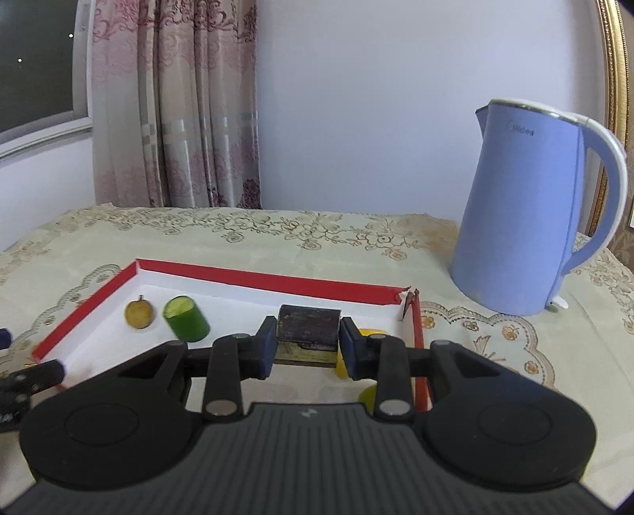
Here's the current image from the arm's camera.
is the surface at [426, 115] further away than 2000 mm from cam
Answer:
no
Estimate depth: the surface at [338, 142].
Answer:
From the viewpoint of this photo, the surface at [338, 142] is 1062 mm away.
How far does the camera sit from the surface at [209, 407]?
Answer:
Relative to the camera, the surface at [209, 407] sits at a depth of 56 mm.
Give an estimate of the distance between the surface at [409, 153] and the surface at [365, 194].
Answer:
The Euclidean distance from the surface at [409, 153] to the surface at [365, 194] measures 235 mm.
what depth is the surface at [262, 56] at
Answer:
From where the picture was taken, the surface at [262, 56] is about 1054 mm away.
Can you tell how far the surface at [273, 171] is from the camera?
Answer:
The camera sees the surface at [273, 171] at a depth of 1262 mm.
